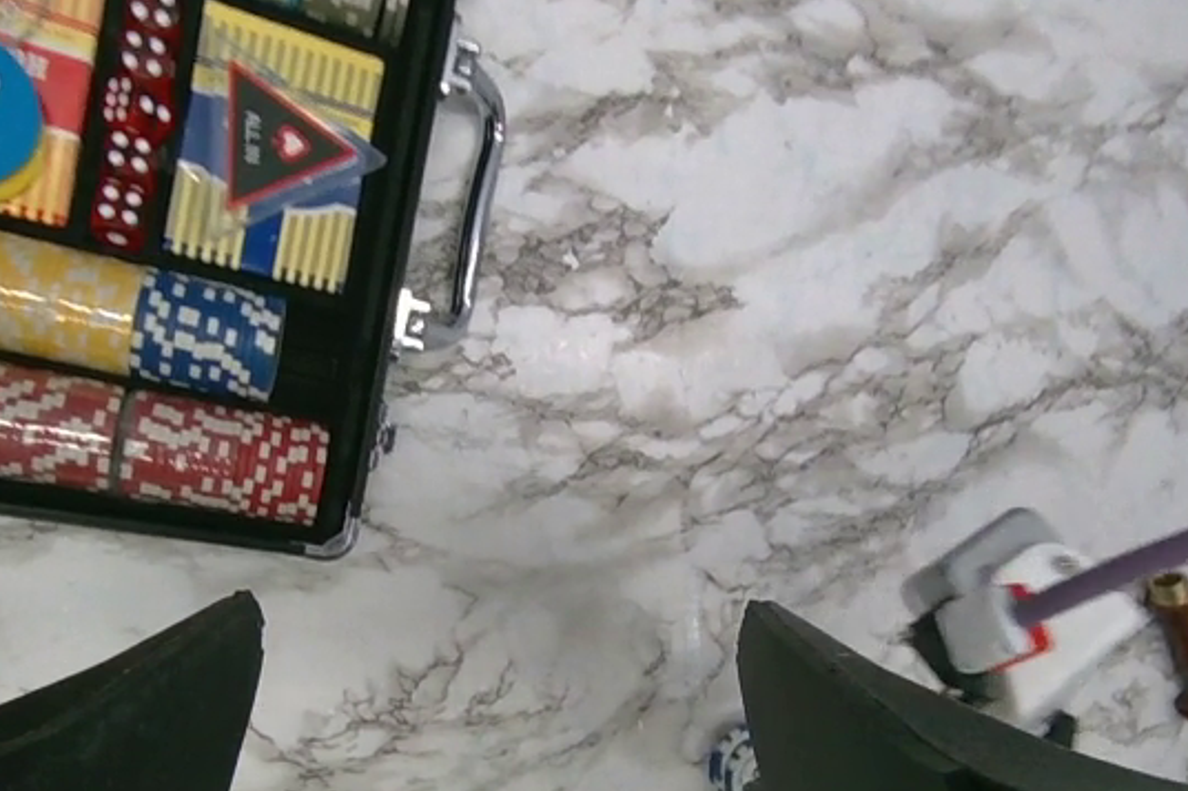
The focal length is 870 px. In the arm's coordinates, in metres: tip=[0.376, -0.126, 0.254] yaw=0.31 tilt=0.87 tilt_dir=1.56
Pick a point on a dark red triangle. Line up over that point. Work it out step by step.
Dark red triangle: at (287, 147)
Spot straight below the gripper: (336, 532)
Offset right in the picture ≈ -0.017 m
Offset up in the picture ≈ 0.142 m
Picture right, in the arm's axes = (cos(yaw), sin(yaw)) = (cos(0.31), sin(0.31)) = (0.952, 0.305)
Picture up, in the arm's axes = (-sin(yaw), cos(yaw)) = (-0.305, 0.952)
Move = offset right × picture right + offset up × picture up = -0.017 × (0.952, 0.305) + 0.142 × (-0.305, 0.952) = (-0.059, 0.130) m
Goal = tip + move = (0.376, -0.126) + (-0.059, 0.130) = (0.317, 0.004) m
Distance to move = √((-0.059)² + 0.130²) = 0.143 m
Lined up before moving (within 0.02 m)? 0.143 ≥ 0.02, so no
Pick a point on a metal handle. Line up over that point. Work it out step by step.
Metal handle: at (424, 331)
Spot straight below the gripper: (336, 532)
Offset right in the picture ≈ 0.035 m
Offset up in the picture ≈ 0.078 m
Picture right, in the arm's axes = (cos(yaw), sin(yaw)) = (cos(0.31), sin(0.31)) = (0.952, 0.305)
Picture up, in the arm's axes = (-sin(yaw), cos(yaw)) = (-0.305, 0.952)
Move = offset right × picture right + offset up × picture up = 0.035 × (0.952, 0.305) + 0.078 × (-0.305, 0.952) = (0.010, 0.085) m
Goal = tip + move = (0.376, -0.126) + (0.010, 0.085) = (0.386, -0.041) m
Distance to move = √(0.010² + 0.085²) = 0.086 m
Lined up before moving (within 0.02 m)? 0.086 ≥ 0.02, so no
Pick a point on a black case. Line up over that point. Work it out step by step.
Black case: at (340, 348)
Spot straight below the gripper: (336, 532)
Offset right in the picture ≈ 0.003 m
Offset up in the picture ≈ 0.071 m
Picture right, in the arm's axes = (cos(yaw), sin(yaw)) = (cos(0.31), sin(0.31)) = (0.952, 0.305)
Picture up, in the arm's axes = (-sin(yaw), cos(yaw)) = (-0.305, 0.952)
Move = offset right × picture right + offset up × picture up = 0.003 × (0.952, 0.305) + 0.071 × (-0.305, 0.952) = (-0.019, 0.069) m
Goal = tip + move = (0.376, -0.126) + (-0.019, 0.069) = (0.357, -0.057) m
Distance to move = √((-0.019)² + 0.069²) = 0.072 m
Lined up before moving (within 0.02 m)? 0.072 ≥ 0.02, so no
